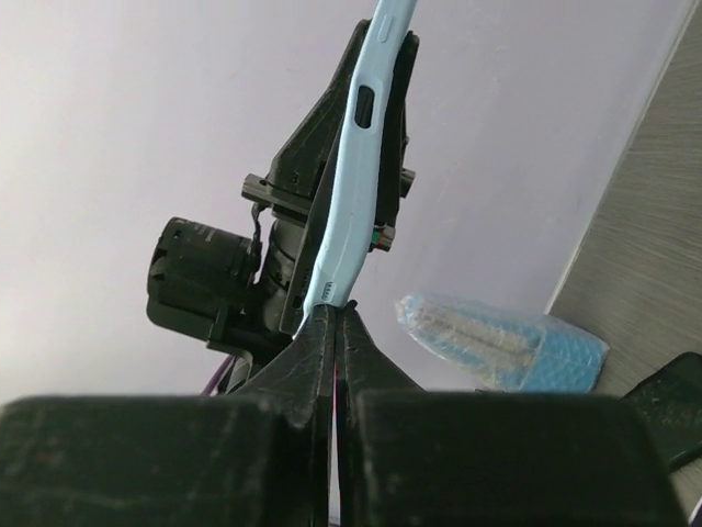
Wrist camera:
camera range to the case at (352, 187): 14.3 centimeters
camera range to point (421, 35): 60.1 centimeters
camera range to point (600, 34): 61.9 centimeters
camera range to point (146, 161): 60.9 centimeters
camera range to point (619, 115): 63.5 centimeters
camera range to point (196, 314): 32.0 centimeters
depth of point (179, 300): 31.5 centimeters
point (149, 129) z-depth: 59.9 centimeters
